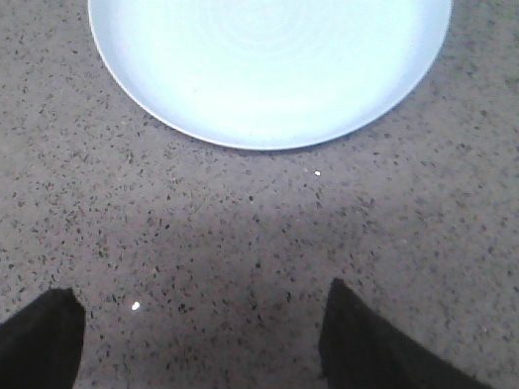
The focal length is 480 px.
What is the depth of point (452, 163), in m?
0.24
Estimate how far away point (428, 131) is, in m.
0.24
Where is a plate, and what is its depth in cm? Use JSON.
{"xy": [259, 74], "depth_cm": 26.0}
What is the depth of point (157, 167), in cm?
25.0
